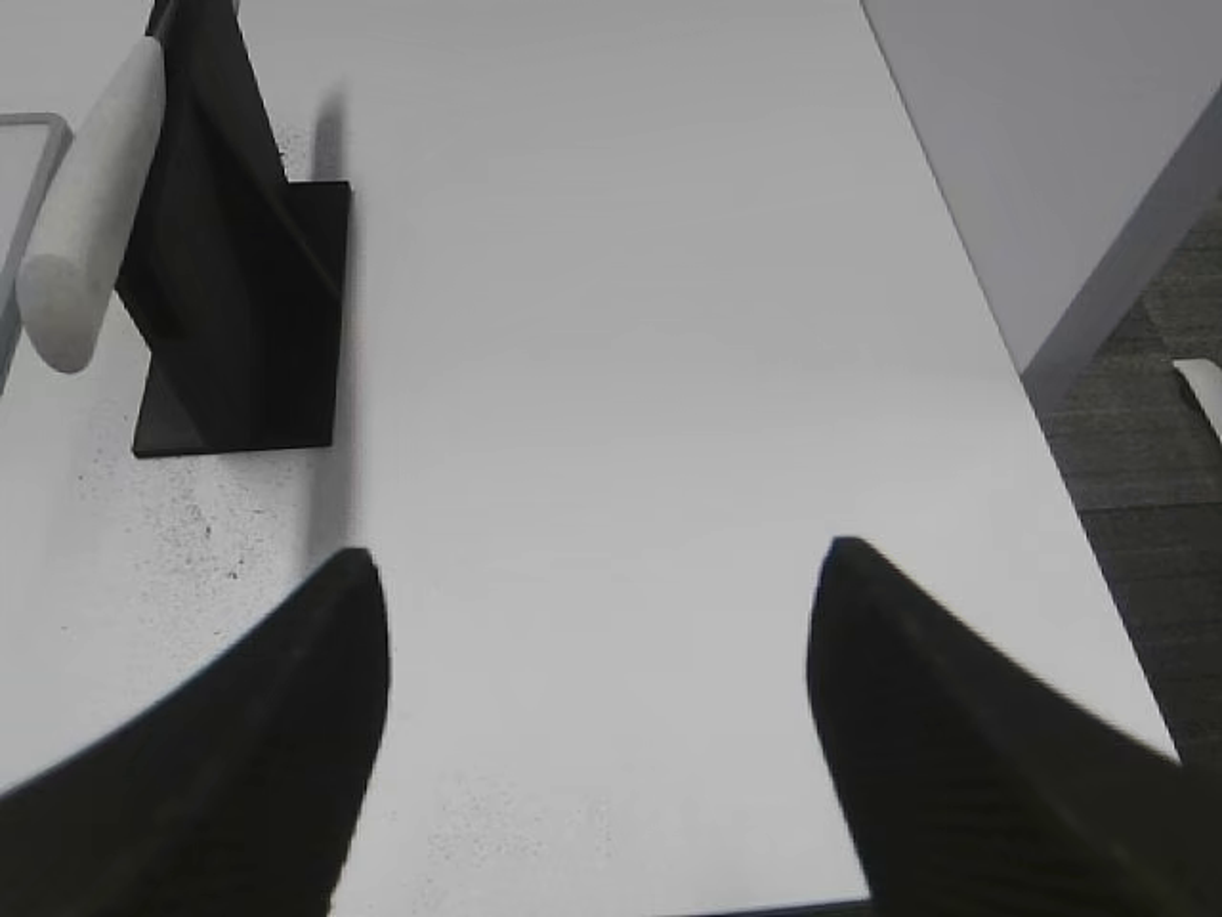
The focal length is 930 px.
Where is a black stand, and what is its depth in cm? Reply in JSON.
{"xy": [231, 277], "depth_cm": 36.8}
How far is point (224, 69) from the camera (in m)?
0.38
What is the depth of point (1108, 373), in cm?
133.8
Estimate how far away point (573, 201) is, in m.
0.47
